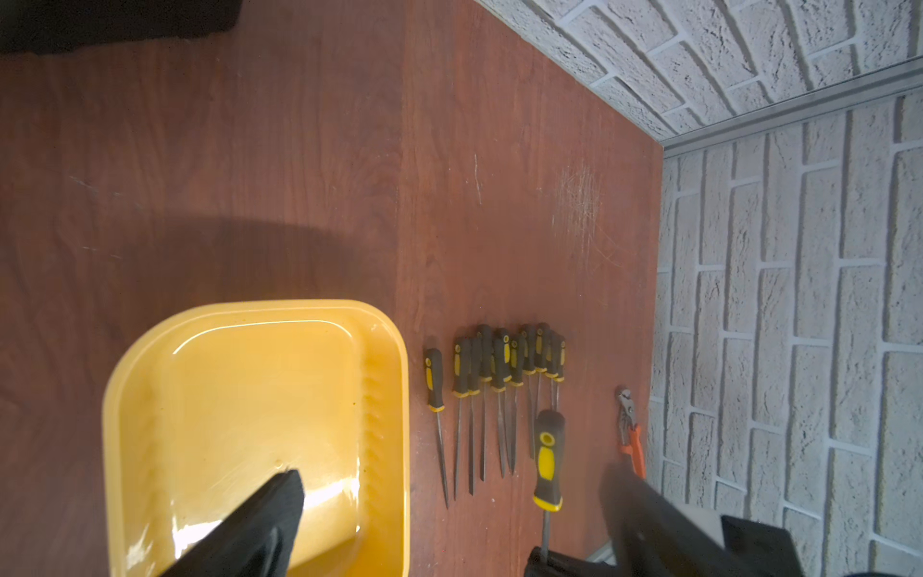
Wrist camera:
Question: How far forward must the end effector still travel before its fingertips draw level with the shallow yellow plastic storage box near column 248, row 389 (cm)? Just the number.
Answer: 12

Question: Sideways, where's the shallow yellow plastic storage box compared to the fingertips (cm)?
Answer: left by 16

